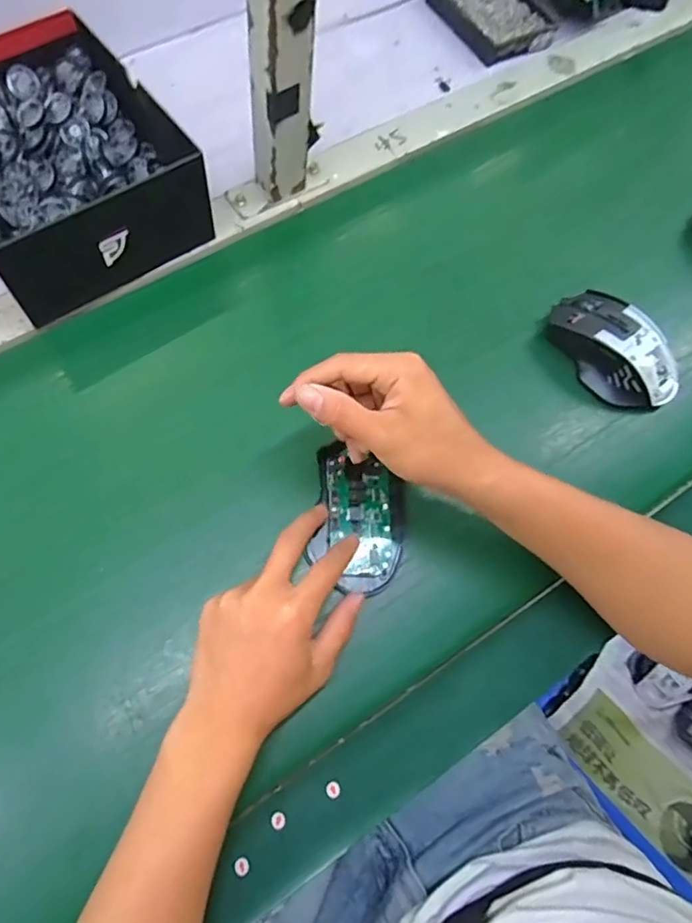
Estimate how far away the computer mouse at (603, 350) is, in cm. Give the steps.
Edges: (574, 295), (660, 407)
Real span ≈ 11.9 cm
Span in the image = √((660 − 574)² + (407 − 295)²) = 141 px
Focal length ≈ 530 px
Distance from the camera = focal length × real span / span in the image = 530 × 11.9 / 141 = 44.7 cm
